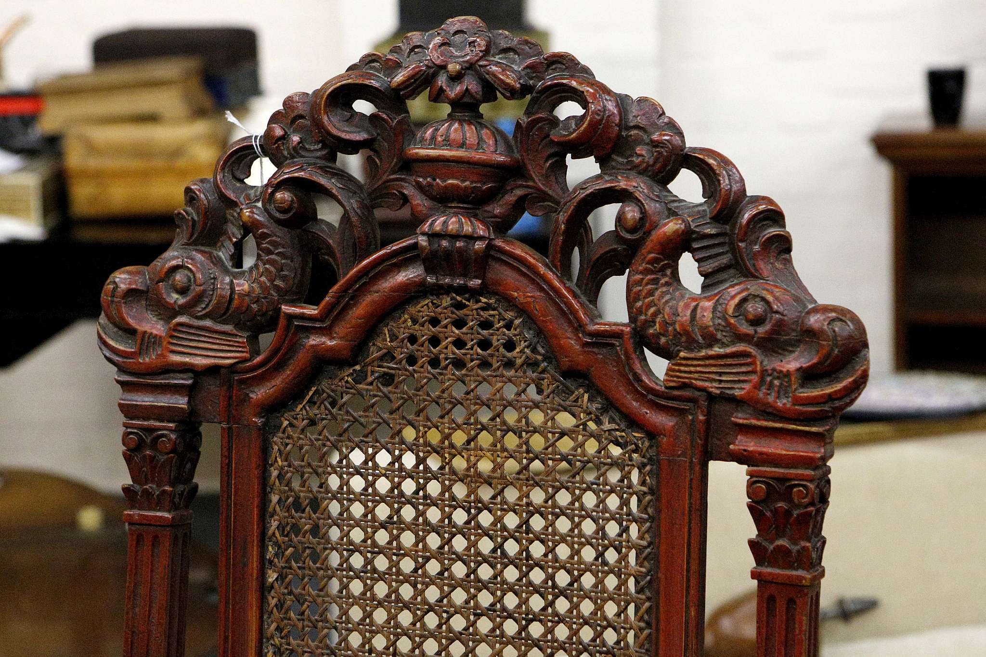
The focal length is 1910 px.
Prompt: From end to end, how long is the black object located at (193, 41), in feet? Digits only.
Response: 0.8

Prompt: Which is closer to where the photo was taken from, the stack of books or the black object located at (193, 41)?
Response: stack of books

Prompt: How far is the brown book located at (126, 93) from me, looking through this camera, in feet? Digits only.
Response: 8.7

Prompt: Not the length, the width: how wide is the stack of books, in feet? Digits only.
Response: 0.8

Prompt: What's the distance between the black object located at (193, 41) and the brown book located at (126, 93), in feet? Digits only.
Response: 1.5

